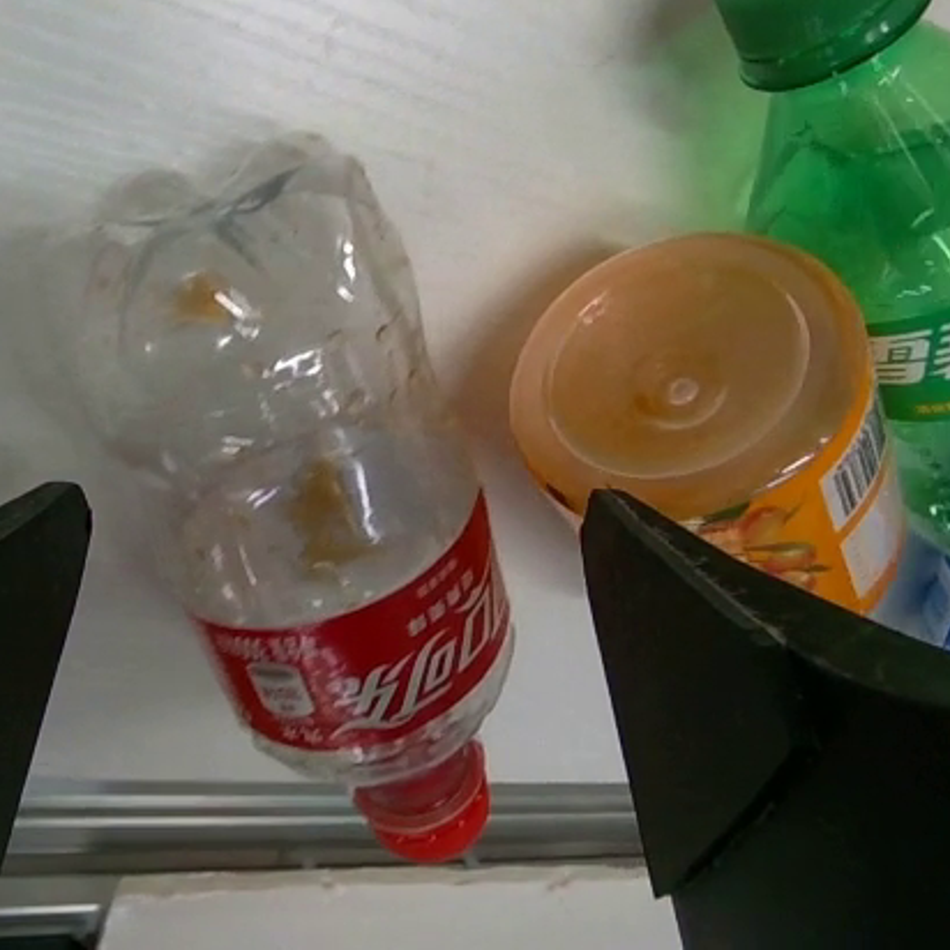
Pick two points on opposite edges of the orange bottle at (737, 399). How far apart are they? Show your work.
Actual size ≈ 6.6 cm
Opposite edges: (533, 331), (887, 450)
Apparent size = √((887 − 533)² + (450 − 331)²) = 373 px
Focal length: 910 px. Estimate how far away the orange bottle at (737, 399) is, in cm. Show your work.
Depth = focal length × actual size / apparent size = 910 × 6.6 / 373 = 16.1 cm
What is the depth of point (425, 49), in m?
0.171
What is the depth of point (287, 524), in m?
0.144
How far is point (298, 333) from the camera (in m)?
0.140
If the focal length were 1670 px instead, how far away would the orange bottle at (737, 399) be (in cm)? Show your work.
Depth = focal length × actual size / apparent size = 1670 × 6.6 / 373 = 29.5 cm
